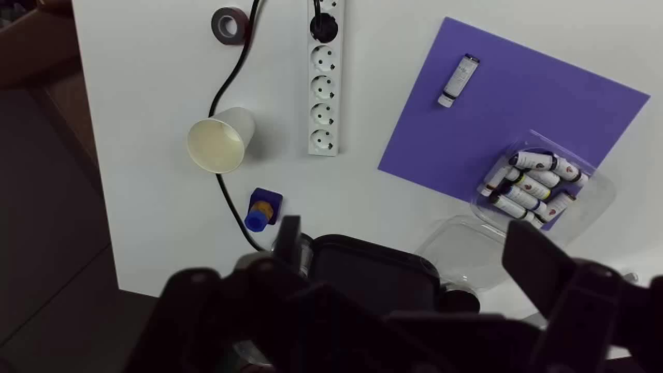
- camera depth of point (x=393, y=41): 0.567 m
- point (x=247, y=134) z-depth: 0.596 m
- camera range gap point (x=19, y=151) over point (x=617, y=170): 0.630 m
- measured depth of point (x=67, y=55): 1.158 m
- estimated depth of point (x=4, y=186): 1.184 m
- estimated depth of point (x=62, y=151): 1.406 m
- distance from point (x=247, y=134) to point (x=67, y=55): 0.936 m
